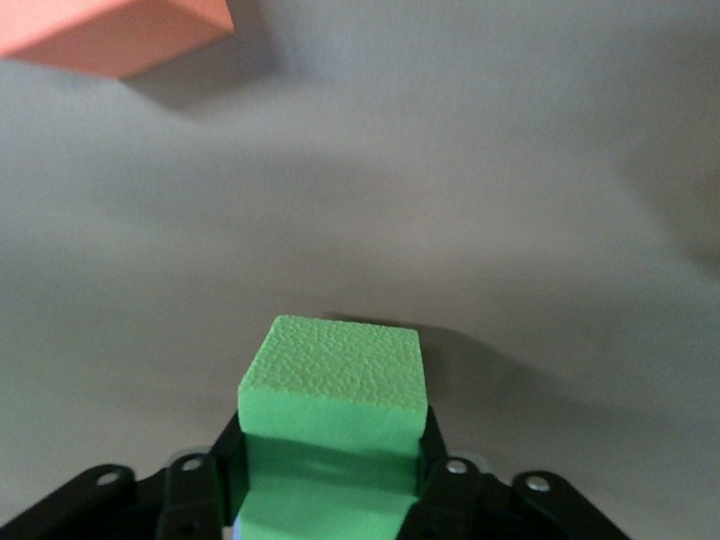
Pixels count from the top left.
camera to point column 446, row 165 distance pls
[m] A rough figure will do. about 0.18m
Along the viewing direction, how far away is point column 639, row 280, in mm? about 179mm
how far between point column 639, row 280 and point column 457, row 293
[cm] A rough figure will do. about 7cm
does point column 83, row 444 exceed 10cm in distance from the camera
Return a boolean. true
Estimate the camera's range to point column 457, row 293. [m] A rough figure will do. about 0.19m
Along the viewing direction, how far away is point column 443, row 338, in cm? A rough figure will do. about 20cm
